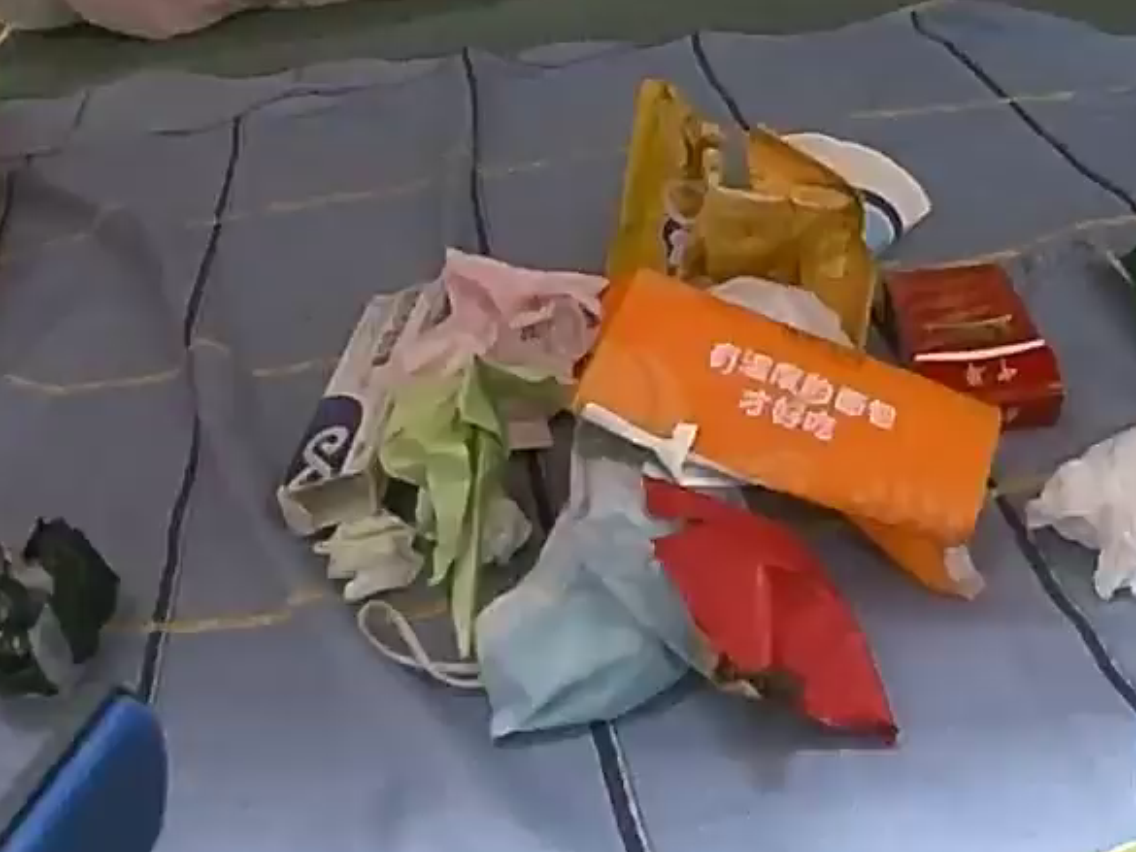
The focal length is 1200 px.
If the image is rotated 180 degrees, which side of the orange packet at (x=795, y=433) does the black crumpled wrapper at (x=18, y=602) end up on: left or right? Right
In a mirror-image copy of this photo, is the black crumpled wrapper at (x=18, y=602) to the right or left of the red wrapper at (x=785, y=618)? Right
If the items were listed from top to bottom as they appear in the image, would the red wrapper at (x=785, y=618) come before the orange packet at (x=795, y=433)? No
